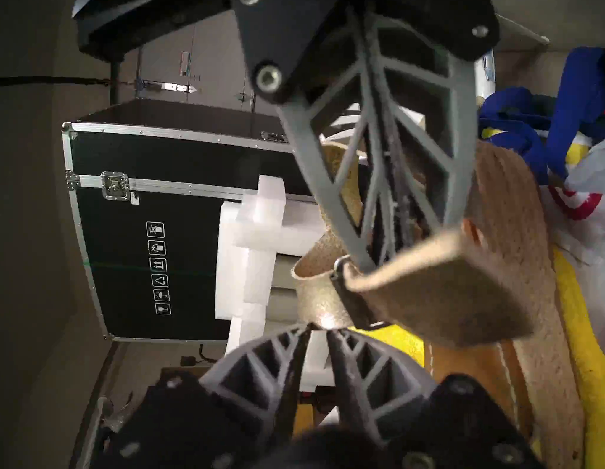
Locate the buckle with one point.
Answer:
(339, 263)

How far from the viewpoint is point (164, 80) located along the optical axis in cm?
253.9

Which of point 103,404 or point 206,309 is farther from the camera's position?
point 103,404

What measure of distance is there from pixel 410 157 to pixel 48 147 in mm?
3570

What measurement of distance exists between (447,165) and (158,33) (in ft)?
0.28

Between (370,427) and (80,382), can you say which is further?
(80,382)

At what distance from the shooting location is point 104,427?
1688 millimetres

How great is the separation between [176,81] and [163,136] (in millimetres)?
2052

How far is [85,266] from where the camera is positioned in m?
1.14

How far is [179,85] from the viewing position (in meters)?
2.58

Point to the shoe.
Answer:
(516,270)

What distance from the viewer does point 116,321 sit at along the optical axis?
1.31m

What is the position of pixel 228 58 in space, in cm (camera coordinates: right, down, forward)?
(-68.3, -160.7, 255.0)

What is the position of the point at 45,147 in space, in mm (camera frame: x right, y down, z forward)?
(-2476, -858, 2440)

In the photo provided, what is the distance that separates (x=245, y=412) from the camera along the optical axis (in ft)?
0.22

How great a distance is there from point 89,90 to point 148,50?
25.54 inches

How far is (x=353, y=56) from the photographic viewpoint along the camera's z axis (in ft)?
0.20

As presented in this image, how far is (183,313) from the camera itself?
133.5 cm

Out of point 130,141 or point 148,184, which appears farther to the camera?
point 148,184
